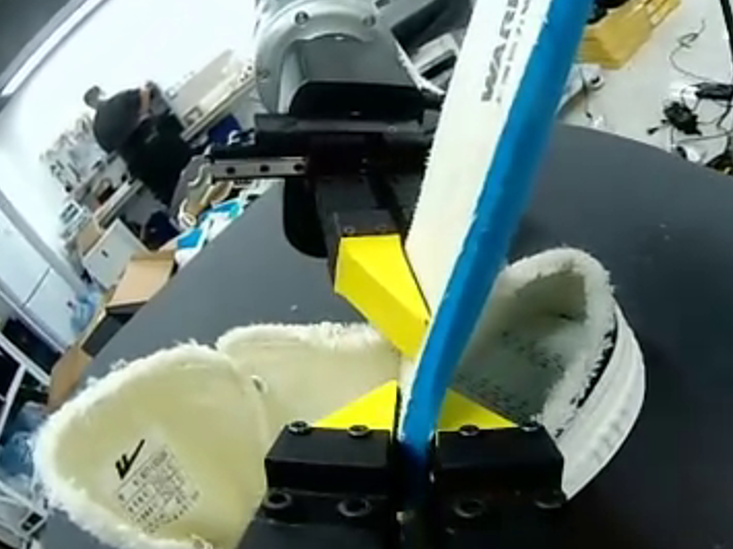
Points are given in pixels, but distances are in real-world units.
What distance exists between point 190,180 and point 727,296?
153.8cm

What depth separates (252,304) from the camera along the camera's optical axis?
1.264 feet

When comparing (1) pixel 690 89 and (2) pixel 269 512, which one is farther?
(1) pixel 690 89

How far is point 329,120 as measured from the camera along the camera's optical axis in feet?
0.606

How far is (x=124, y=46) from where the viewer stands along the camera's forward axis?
3.520m

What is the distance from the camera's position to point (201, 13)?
12.036ft

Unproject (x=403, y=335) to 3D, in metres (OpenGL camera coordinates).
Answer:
(0.011, -0.018, -0.131)

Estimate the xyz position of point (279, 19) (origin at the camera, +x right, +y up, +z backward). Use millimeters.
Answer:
(-58, 154, -232)

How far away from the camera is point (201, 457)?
5.06 inches

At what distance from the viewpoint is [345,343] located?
0.486ft

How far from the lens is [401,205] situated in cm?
16.7

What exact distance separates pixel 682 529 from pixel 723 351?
0.071 m

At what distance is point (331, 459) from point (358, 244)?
3.04 inches

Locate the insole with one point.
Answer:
[521,13]

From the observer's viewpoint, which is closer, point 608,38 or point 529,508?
point 529,508

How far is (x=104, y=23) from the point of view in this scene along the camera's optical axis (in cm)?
331.3

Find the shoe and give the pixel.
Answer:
(568, 341)

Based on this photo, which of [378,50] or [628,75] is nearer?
[378,50]

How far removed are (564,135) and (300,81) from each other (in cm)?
19.7
